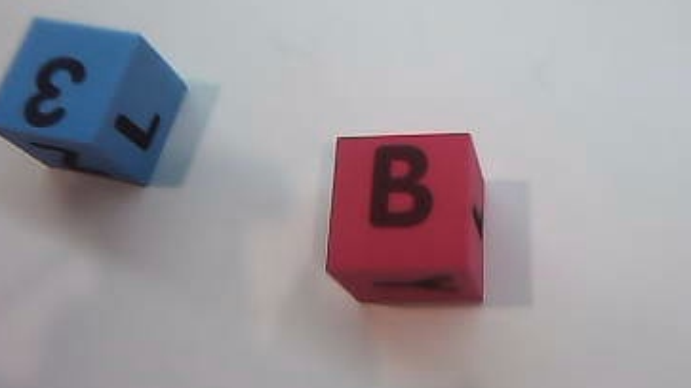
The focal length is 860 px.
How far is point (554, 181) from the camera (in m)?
0.359
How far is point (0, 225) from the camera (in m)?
0.389
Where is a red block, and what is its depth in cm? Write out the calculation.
Pixel: (406, 225)
Edge pixels: (404, 135), (404, 303)
Size in pixels = 303 − 135 = 168 px
True size ≈ 6.5 cm
Distance = focal length × true size / size in pixels = 860 × 6.5 / 168 = 33.3 cm
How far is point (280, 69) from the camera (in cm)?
40.5
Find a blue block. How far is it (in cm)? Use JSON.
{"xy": [88, 97], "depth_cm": 34.6}
